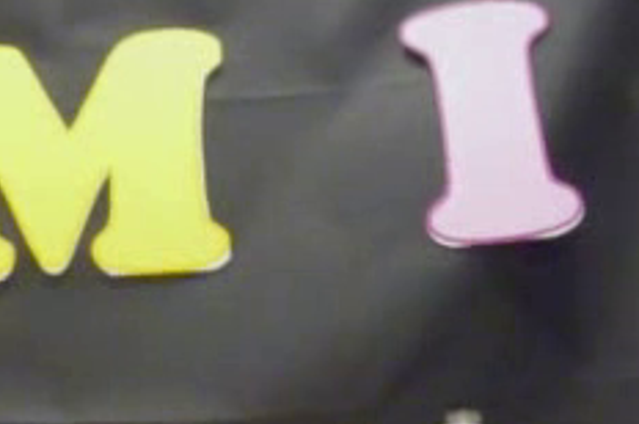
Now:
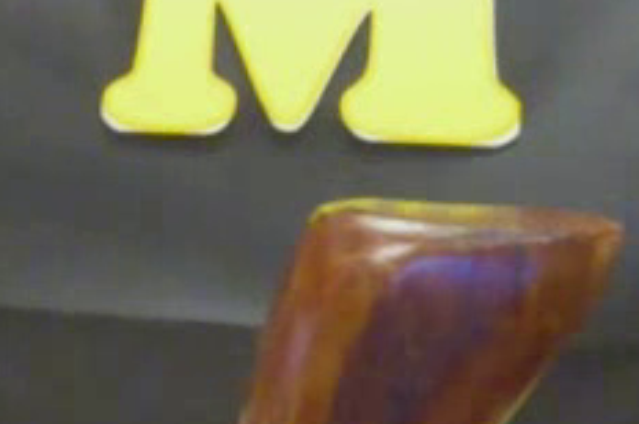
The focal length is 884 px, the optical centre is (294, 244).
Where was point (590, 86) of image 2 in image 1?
[286, 212]
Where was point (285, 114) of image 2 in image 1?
[51, 261]
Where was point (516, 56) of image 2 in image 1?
[223, 196]
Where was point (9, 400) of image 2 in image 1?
out of view
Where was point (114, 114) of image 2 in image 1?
out of view
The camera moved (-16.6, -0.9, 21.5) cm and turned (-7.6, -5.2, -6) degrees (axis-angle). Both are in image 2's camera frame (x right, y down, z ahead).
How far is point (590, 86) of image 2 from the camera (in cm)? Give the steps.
In image 1: (286, 212)
Lens distortion: too large to triangulate
Estimated depth ~ 69.0 cm
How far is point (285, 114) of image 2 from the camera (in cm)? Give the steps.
In image 1: (51, 261)
Lens distortion: too large to triangulate
Estimated depth ~ 71.9 cm
